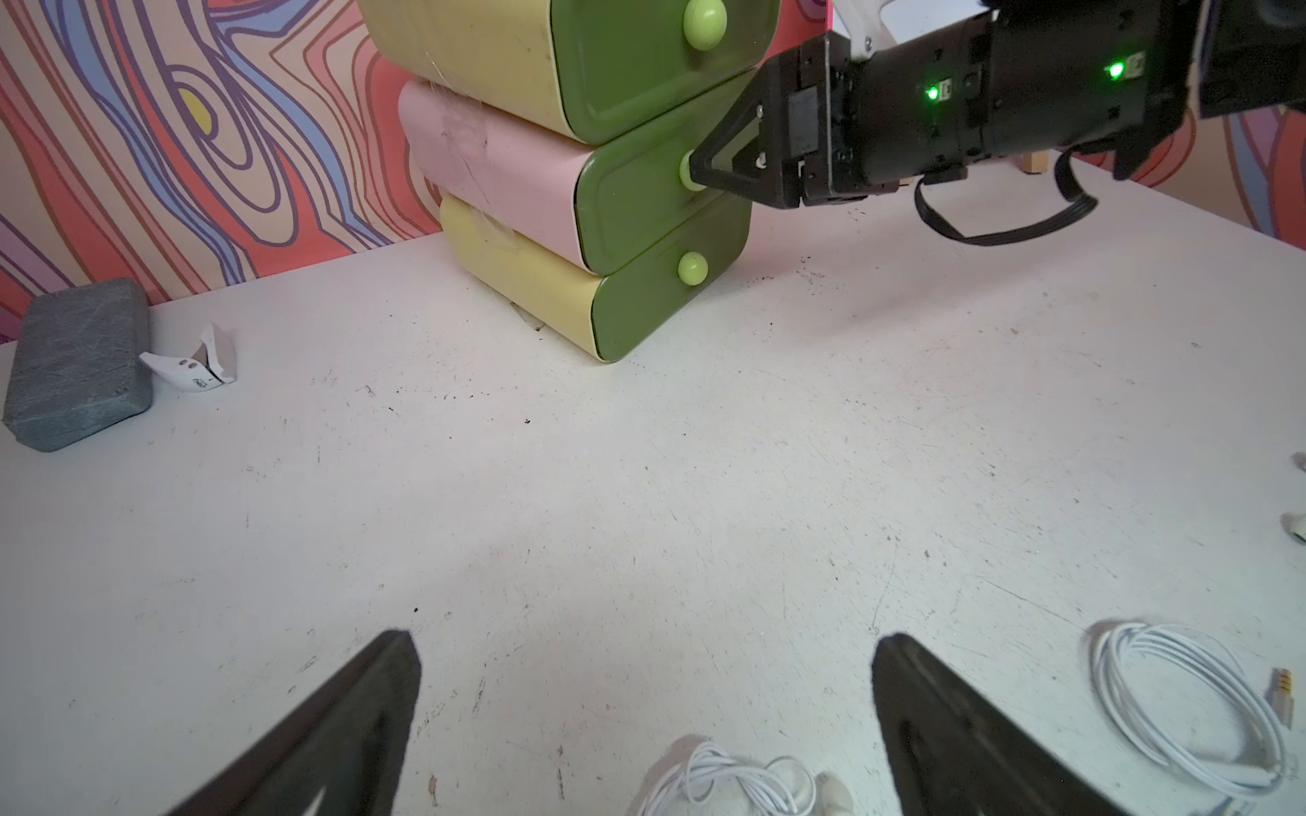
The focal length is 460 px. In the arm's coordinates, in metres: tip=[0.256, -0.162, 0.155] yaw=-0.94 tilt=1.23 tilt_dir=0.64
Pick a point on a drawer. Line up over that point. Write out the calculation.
Drawer: at (582, 66)
Where the gripper would land: (668, 767)
Gap right in the picture ≈ -0.031 m
Gap up in the picture ≈ 0.228 m
Picture right, in the arm's axes = (cos(yaw), sin(yaw)) = (cos(-0.94), sin(-0.94)) = (0.590, -0.808)
Picture up, in the arm's axes = (-sin(yaw), cos(yaw)) = (0.808, 0.590)
Move = gap right * picture right + gap up * picture up = -0.031 * (0.590, -0.808) + 0.228 * (0.808, 0.590) = (0.166, 0.160) m
Target = tip + move = (0.256, -0.162) + (0.166, 0.160) = (0.422, -0.002) m
Length of the move = sqrt(0.166^2 + 0.160^2) = 0.231 m
Lined up already (within 0.02 m)? 0.231 >= 0.02, so no
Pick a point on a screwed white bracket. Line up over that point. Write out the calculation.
Screwed white bracket: at (197, 372)
Where the gripper would land: (668, 767)
Gap right in the picture ≈ -0.351 m
Gap up in the picture ≈ 0.225 m
Picture right, in the arm's axes = (cos(yaw), sin(yaw)) = (cos(-0.94), sin(-0.94)) = (0.590, -0.808)
Picture up, in the arm's axes = (-sin(yaw), cos(yaw)) = (0.808, 0.590)
Move = gap right * picture right + gap up * picture up = -0.351 * (0.590, -0.808) + 0.225 * (0.808, 0.590) = (-0.025, 0.416) m
Target = tip + move = (0.256, -0.162) + (-0.025, 0.416) = (0.231, 0.254) m
Length of the move = sqrt((-0.025)^2 + 0.416^2) = 0.417 m
Lined up already (within 0.02 m)? 0.417 >= 0.02, so no
